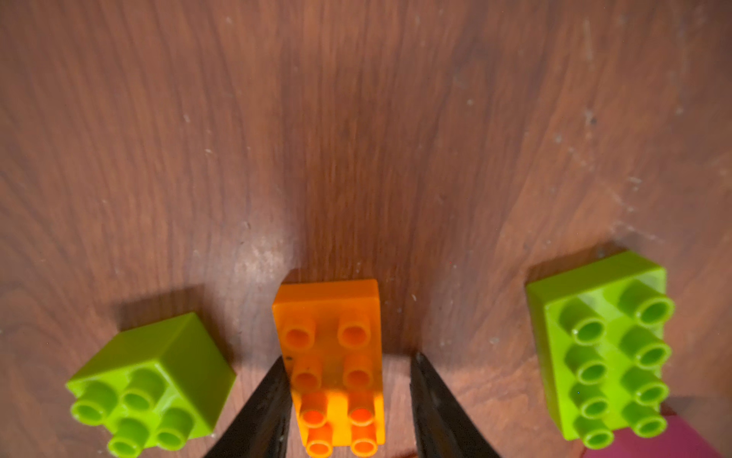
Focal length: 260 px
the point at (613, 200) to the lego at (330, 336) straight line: 8.9 centimetres
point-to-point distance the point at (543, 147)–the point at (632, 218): 3.6 centimetres
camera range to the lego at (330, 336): 7.8 centimetres
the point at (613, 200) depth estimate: 7.2 centimetres
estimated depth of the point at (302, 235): 7.7 centimetres
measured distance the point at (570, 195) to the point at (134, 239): 13.0 centimetres
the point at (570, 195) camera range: 7.2 centimetres
